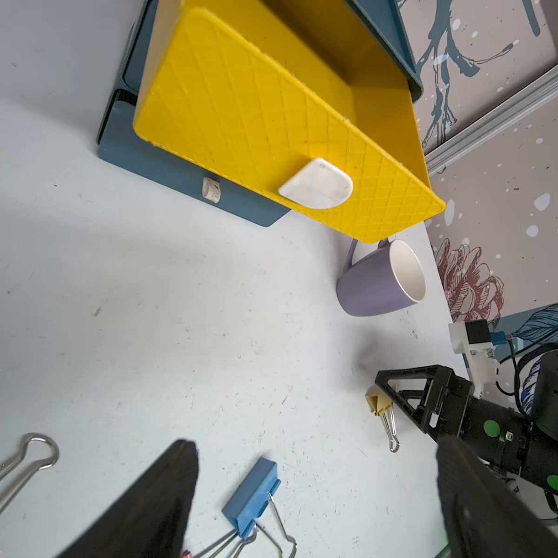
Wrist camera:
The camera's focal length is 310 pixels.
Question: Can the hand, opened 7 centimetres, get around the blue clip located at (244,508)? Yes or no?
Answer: Yes.

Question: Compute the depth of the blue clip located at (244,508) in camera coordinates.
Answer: Maybe 10 inches.

